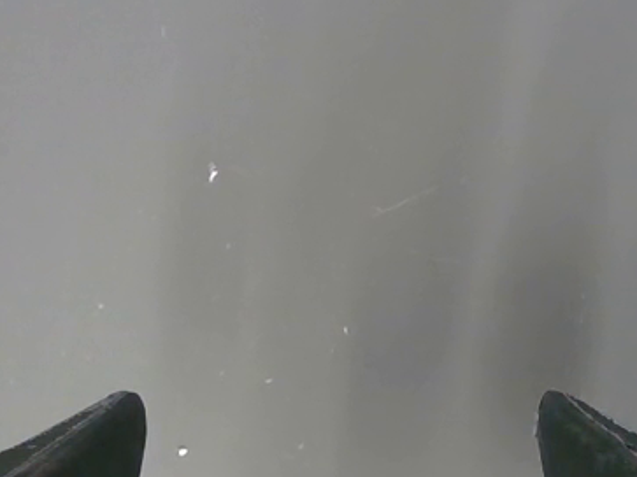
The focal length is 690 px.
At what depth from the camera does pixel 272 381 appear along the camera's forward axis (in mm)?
249

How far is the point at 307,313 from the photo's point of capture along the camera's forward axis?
0.247 m

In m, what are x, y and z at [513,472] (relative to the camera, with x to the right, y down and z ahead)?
(0.065, 0.078, 0.219)

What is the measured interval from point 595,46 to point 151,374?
7.72 inches

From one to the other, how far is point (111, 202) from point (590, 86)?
0.181 metres

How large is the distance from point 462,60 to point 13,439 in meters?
0.230

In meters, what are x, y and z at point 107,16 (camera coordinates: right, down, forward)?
(-0.083, -0.087, 0.286)

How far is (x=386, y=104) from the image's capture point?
0.805 ft

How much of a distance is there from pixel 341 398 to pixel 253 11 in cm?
14.6

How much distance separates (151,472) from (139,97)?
0.477ft

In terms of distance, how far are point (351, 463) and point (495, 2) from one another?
0.166 meters

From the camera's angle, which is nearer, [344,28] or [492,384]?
[492,384]

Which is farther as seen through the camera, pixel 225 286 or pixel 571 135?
pixel 225 286

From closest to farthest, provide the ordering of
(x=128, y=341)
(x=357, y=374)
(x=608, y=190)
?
(x=608, y=190) → (x=357, y=374) → (x=128, y=341)

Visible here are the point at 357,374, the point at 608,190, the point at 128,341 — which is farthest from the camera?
the point at 128,341

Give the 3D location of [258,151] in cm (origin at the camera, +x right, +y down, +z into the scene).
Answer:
(-2.2, -3.1, 25.9)

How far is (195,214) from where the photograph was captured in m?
0.265

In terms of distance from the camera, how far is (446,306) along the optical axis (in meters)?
0.232

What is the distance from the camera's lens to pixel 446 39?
0.241 meters

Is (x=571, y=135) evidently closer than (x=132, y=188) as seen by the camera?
Yes

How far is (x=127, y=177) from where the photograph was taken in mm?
276

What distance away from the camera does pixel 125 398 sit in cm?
13.7

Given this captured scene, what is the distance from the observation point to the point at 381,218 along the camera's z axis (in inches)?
9.53
